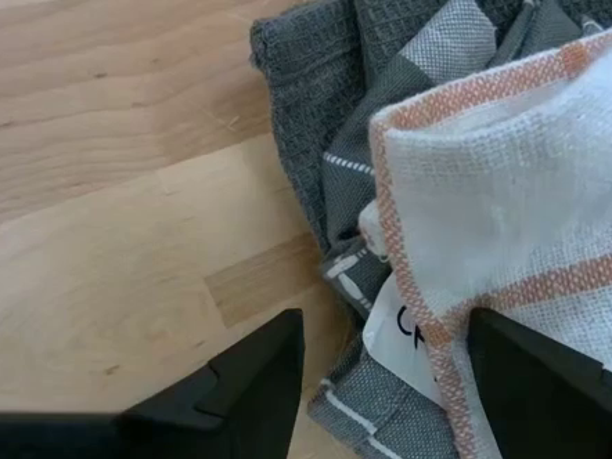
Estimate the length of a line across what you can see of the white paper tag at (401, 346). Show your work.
Real size: about 1.3 cm
Opposite edges: (374, 359), (423, 336)
Apparent size = sqrt((423 - 374)^2 + (359 - 336)^2) = 54 px
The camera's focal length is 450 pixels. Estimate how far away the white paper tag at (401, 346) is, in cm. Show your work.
Distance = focal length * real size / apparent size = 450 * 1.3 / 54 = 10.8 cm
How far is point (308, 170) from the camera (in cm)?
11.7
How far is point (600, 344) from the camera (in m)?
0.10
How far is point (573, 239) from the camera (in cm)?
9.6
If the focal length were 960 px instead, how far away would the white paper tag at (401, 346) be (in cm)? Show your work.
Distance = focal length * real size / apparent size = 960 * 1.3 / 54 = 23.1 cm
